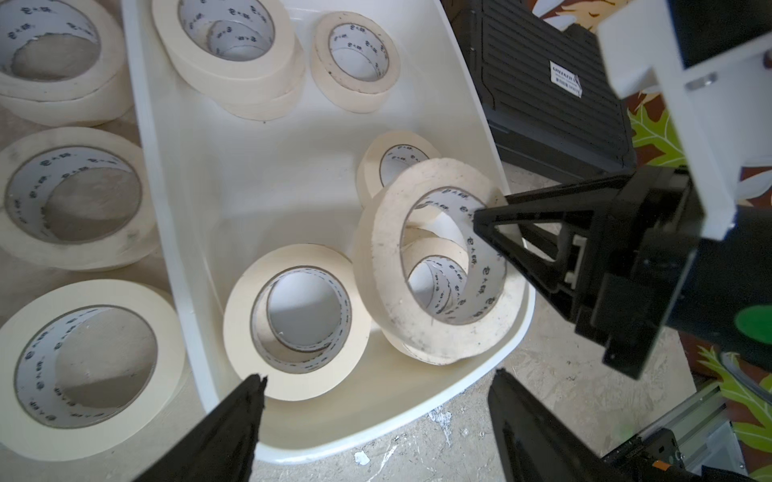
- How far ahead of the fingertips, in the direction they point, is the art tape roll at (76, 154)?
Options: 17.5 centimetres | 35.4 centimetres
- 17.5 centimetres
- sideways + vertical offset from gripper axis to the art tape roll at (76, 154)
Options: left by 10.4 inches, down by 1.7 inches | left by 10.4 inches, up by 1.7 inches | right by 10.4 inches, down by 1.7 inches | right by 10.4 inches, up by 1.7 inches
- left by 10.4 inches, up by 1.7 inches
